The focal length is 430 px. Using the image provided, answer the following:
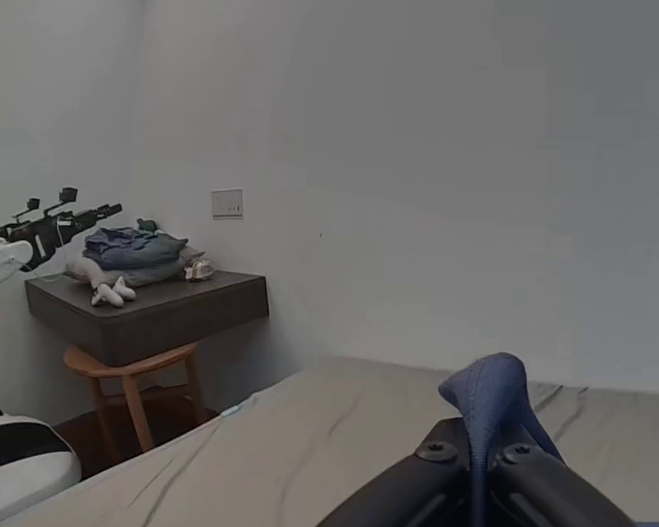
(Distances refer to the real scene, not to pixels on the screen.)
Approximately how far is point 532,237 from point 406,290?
373 millimetres

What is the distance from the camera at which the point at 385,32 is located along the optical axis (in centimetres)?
107.5

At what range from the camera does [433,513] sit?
76 mm

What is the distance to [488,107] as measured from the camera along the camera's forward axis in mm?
936

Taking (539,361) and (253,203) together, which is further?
(253,203)

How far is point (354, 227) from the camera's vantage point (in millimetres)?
1222

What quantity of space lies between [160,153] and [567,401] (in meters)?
1.77

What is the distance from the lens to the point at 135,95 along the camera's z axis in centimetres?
189.2

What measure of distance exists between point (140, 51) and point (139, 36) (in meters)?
0.09

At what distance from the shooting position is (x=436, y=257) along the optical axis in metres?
1.08

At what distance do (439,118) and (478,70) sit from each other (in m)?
0.16

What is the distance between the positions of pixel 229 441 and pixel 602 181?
3.268 ft

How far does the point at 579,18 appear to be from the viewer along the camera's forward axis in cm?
76.3

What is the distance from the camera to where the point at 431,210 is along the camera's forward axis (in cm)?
106.8

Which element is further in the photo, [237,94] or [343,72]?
[237,94]

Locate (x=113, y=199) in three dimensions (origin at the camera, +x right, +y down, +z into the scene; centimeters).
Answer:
(-105.5, -27.8, 194.3)

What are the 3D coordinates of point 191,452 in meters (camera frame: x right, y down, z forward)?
(-0.310, 0.384, 0.842)

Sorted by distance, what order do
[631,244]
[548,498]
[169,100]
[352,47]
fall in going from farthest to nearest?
[169,100] > [352,47] > [631,244] > [548,498]

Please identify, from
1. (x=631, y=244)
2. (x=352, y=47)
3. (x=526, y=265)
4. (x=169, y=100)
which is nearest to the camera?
(x=631, y=244)

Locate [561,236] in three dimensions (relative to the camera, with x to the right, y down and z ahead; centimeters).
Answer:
(52.3, -6.0, 87.5)

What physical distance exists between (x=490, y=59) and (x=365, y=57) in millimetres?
369

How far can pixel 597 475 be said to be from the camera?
1.898 feet

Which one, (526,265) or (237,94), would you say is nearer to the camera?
(526,265)
